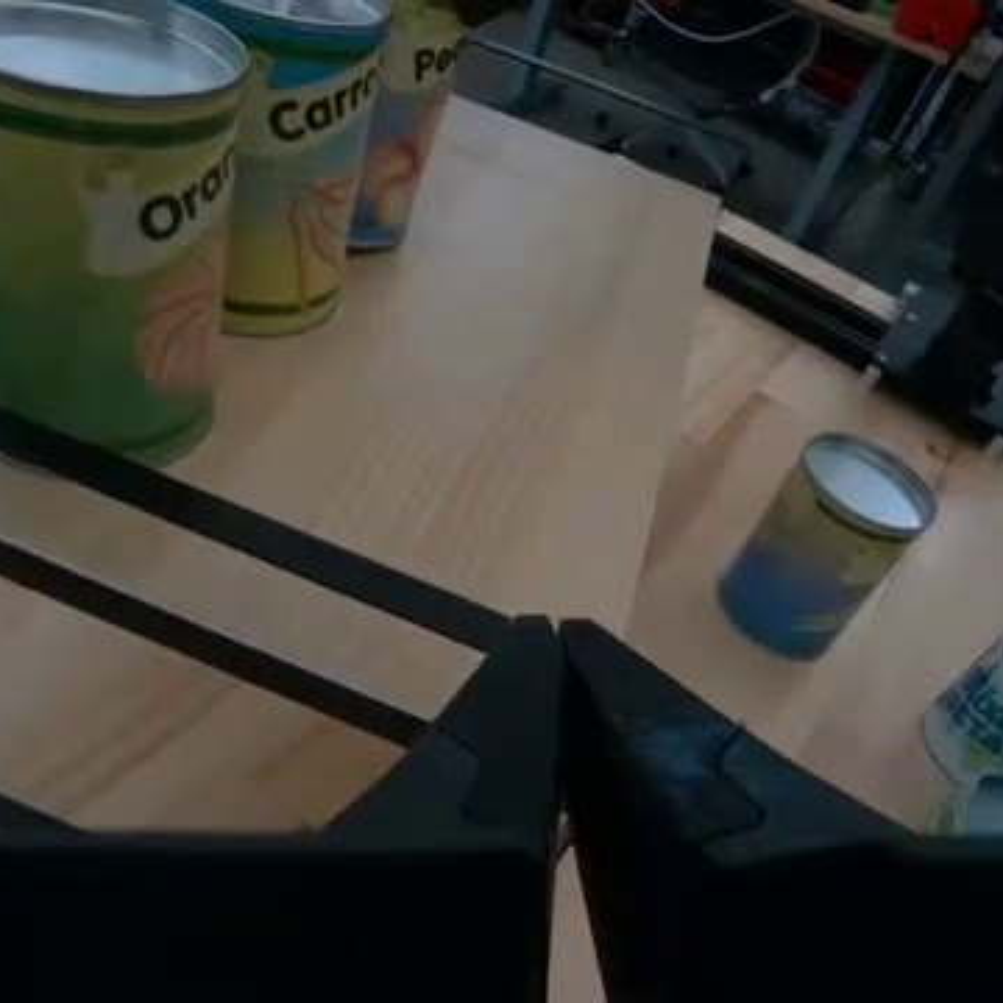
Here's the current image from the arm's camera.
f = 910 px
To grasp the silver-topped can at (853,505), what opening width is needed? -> 6 centimeters.
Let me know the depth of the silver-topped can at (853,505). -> 41 centimeters.
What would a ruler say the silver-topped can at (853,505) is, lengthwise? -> 11 centimeters.
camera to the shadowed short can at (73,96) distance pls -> 17 centimeters.
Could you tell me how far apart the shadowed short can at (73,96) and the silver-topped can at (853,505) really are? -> 35 centimeters.
